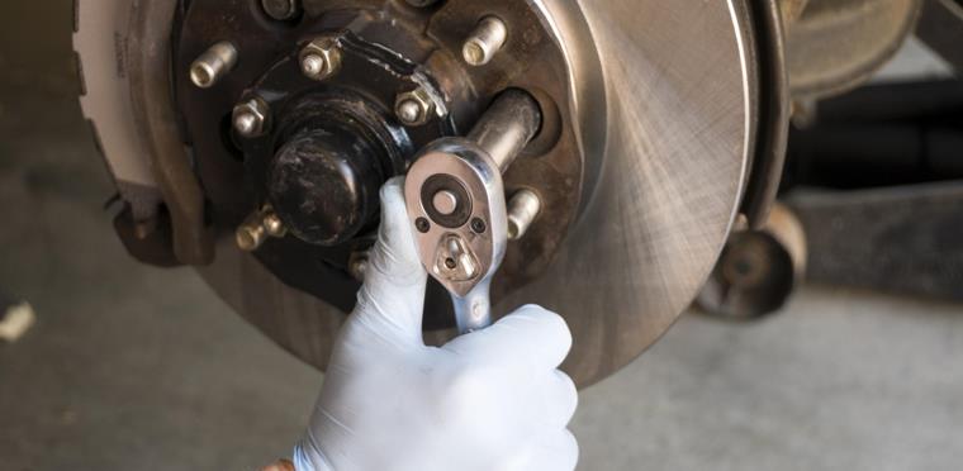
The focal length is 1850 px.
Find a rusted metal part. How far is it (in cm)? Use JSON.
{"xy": [758, 269], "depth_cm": 88.7}
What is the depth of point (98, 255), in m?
0.97
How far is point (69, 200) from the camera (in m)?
1.02
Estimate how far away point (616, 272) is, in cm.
63.5
